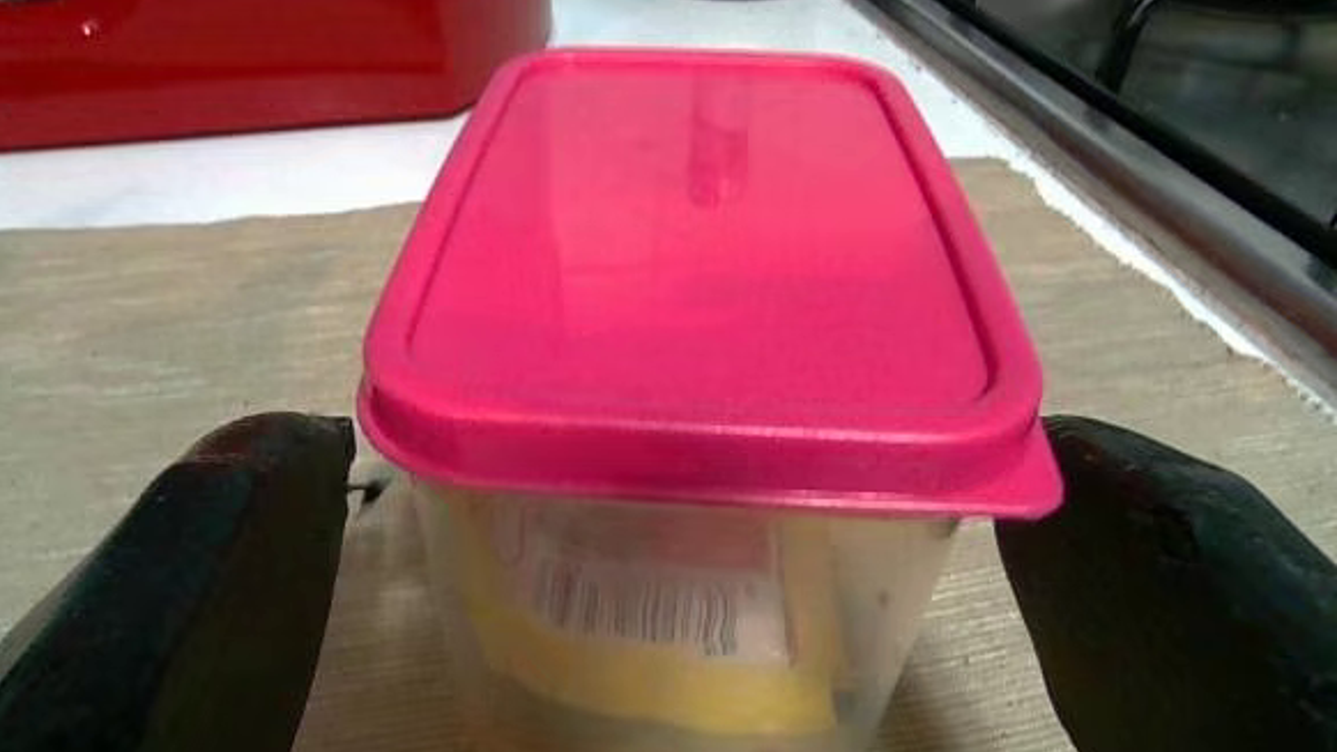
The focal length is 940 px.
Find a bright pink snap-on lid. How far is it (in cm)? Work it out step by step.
Pixel: (705, 258)
Endpoints: (398, 262), (1007, 292)
Apparent size = √((1007 − 398)² + (292 − 262)²) = 610 px
Physical size ≈ 6.0 cm
Depth = focal length × physical size ÷ apparent size = 940 × 6.0 ÷ 610 = 9.2 cm
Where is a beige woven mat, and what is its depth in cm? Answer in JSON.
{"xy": [72, 339], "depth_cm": 18.5}
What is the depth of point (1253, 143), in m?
0.239
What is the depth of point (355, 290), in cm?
20.0
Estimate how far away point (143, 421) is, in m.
0.164
